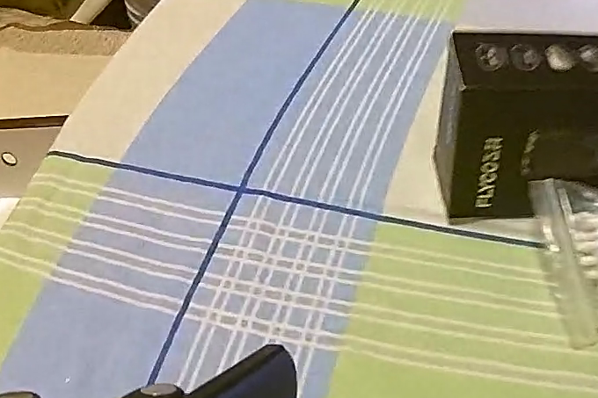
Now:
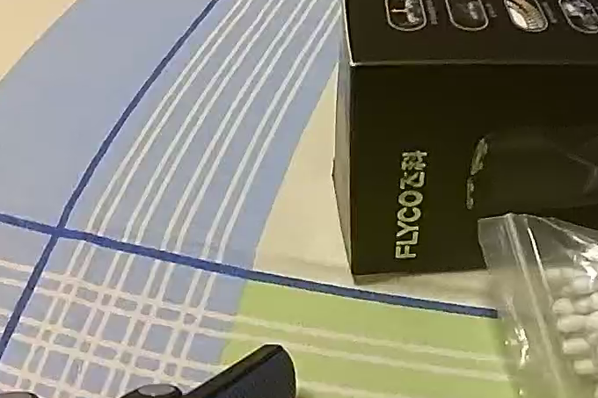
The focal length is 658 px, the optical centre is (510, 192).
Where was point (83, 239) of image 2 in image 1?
[261, 194]
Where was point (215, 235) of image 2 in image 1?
[356, 192]
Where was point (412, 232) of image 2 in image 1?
[488, 189]
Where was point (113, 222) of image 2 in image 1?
[283, 183]
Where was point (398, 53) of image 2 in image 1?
[484, 82]
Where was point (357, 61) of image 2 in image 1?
[463, 87]
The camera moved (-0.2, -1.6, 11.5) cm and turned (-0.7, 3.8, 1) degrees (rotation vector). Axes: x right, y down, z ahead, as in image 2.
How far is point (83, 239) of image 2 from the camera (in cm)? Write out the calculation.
Match in image 1: (261, 194)
Lens distortion: too large to triangulate
Estimated depth ≈ 18.1 cm
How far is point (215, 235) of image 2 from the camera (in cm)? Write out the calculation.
Match in image 1: (356, 192)
Lens distortion: too large to triangulate
Estimated depth ≈ 19.3 cm
